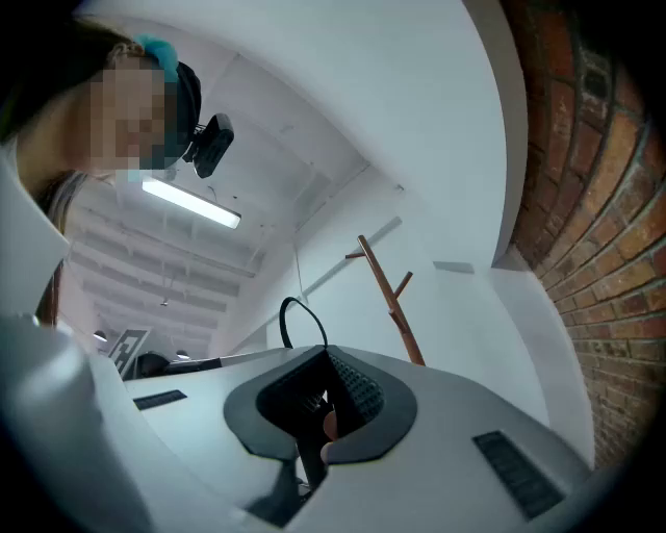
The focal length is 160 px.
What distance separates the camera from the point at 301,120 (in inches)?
48.24

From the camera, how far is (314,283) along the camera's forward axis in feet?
5.16

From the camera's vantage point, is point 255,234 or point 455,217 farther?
point 255,234

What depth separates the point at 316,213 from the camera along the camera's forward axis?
200.3 centimetres

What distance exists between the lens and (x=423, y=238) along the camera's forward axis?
33.50 inches

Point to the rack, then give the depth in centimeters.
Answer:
[390,303], 43.6 centimeters

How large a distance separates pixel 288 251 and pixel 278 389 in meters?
2.26

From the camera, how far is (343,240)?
1469 mm

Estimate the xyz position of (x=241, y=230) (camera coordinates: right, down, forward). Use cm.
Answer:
(-145.3, -56.0, 228.6)

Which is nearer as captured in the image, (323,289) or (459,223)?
(459,223)

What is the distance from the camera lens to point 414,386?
5.4 cm

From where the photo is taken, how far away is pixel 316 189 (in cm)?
195.4

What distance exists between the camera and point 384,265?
3.730 ft

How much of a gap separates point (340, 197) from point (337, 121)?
81.0 cm

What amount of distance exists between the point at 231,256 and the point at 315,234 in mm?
1797

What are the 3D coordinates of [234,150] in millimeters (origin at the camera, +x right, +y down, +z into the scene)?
(-1075, -1265, 1330)

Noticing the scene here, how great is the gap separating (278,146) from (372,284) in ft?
5.71

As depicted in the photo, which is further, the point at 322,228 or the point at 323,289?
the point at 322,228
